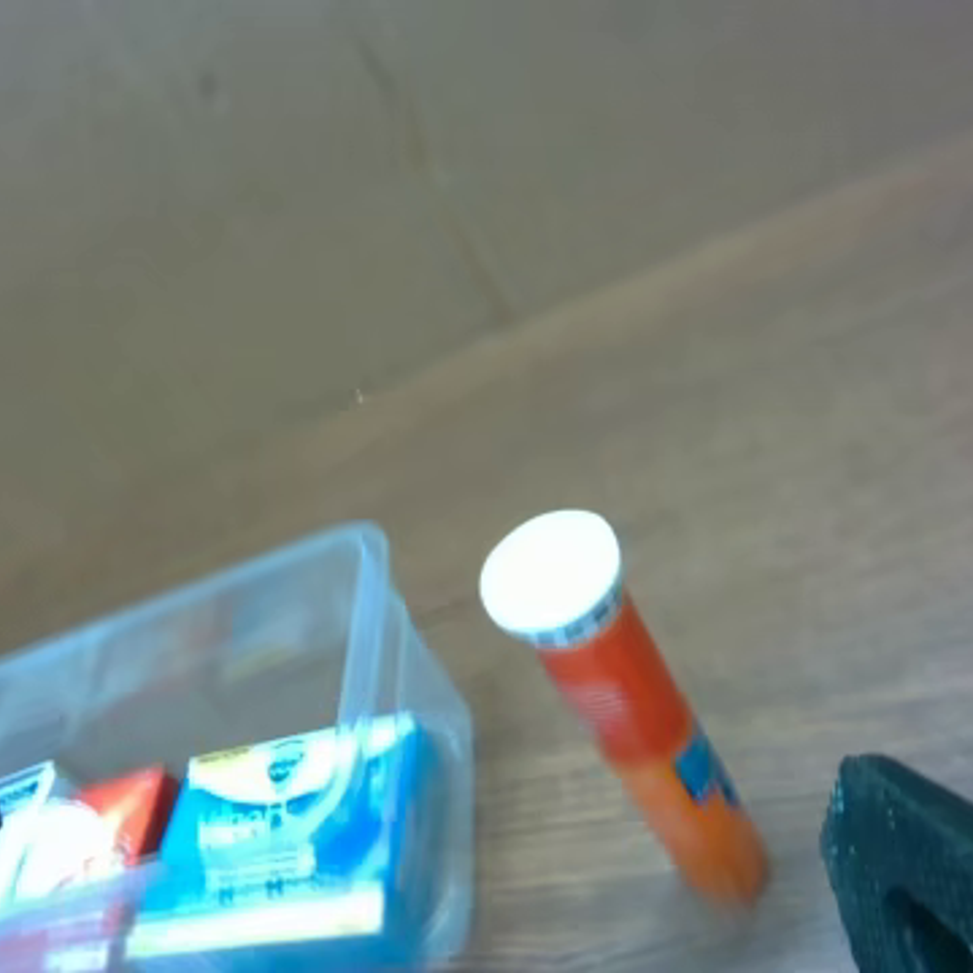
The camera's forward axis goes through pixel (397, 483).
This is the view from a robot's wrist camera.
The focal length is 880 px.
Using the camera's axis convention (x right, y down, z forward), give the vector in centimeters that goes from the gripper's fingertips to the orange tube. (5.8, 2.0, 11.8)
